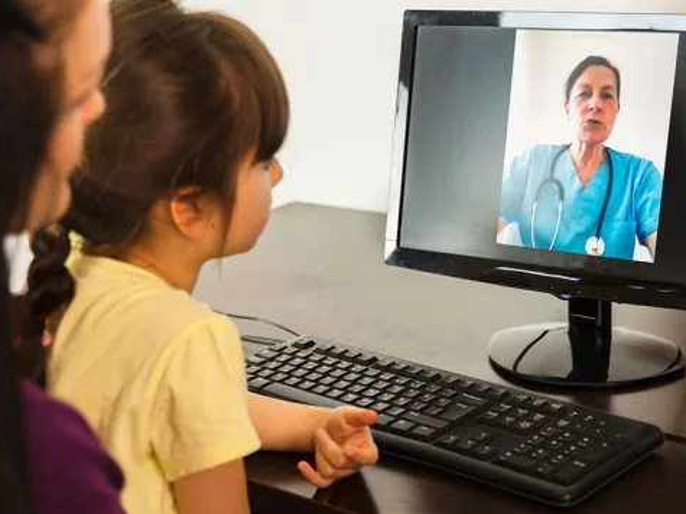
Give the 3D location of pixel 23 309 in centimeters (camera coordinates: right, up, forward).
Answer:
(-26, -4, 94)

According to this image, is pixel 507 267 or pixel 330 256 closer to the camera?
pixel 507 267

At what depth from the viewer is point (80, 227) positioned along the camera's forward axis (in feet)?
3.20

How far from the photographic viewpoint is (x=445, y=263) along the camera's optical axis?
127 centimetres

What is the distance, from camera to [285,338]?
1298 mm

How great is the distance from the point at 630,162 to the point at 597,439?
338mm

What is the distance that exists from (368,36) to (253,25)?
0.26 m

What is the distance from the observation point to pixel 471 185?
1.26 m

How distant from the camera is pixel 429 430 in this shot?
989 mm

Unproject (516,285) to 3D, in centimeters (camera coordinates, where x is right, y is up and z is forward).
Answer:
(19, -3, 121)

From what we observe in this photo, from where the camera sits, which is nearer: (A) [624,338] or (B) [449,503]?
(B) [449,503]

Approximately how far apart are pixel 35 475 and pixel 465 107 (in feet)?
2.44

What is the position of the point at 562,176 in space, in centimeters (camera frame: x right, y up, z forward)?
(24, 9, 119)

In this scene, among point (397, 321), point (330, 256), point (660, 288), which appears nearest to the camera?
point (660, 288)

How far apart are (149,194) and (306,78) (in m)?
0.97

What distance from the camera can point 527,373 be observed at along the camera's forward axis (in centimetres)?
116

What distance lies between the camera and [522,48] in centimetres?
122

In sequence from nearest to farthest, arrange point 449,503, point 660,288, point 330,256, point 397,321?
point 449,503 → point 660,288 → point 397,321 → point 330,256

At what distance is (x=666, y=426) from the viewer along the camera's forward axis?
103cm

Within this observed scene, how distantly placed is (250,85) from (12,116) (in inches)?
17.9

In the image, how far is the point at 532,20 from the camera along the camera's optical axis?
1215 millimetres

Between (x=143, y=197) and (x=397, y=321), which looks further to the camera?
(x=397, y=321)

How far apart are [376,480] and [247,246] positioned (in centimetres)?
25
